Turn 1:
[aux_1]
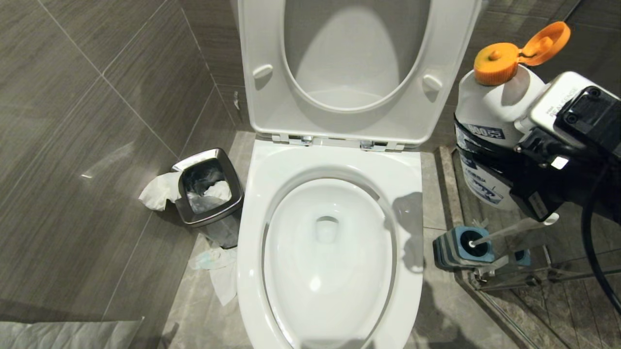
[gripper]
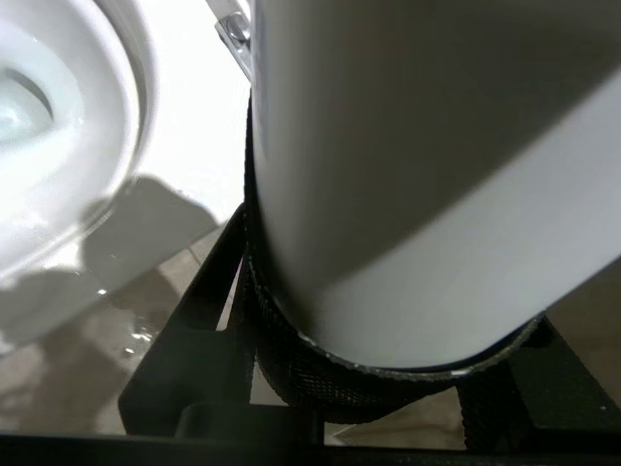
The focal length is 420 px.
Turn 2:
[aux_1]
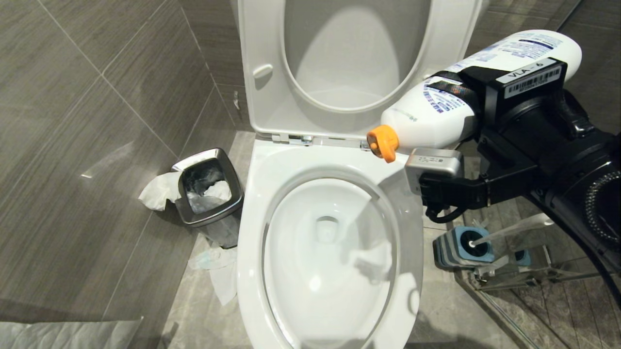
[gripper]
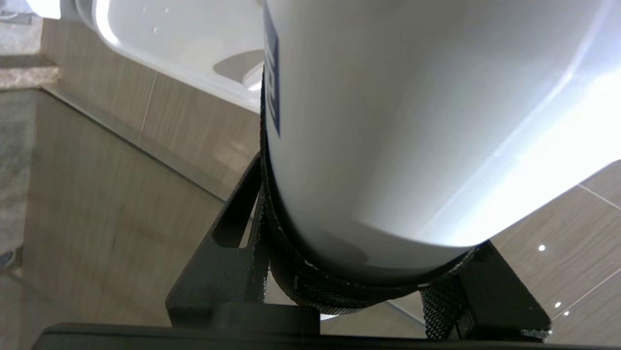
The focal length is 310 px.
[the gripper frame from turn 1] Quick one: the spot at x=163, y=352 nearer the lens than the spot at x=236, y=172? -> Yes.
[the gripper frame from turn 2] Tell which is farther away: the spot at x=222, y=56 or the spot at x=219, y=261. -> The spot at x=222, y=56.
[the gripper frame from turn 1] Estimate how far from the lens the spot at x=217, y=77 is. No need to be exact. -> 36 cm.
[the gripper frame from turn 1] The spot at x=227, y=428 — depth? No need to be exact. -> 6 cm.
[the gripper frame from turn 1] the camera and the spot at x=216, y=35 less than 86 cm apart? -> Yes.
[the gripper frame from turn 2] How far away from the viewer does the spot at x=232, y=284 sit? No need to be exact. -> 7 cm.
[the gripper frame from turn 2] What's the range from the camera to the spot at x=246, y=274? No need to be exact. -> 7 cm.
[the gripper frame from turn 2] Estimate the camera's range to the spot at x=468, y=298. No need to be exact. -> 7 cm.
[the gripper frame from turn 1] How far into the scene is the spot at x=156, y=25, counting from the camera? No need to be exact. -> 34 cm.
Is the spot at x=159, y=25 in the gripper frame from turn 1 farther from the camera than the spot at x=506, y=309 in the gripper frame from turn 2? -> Yes.
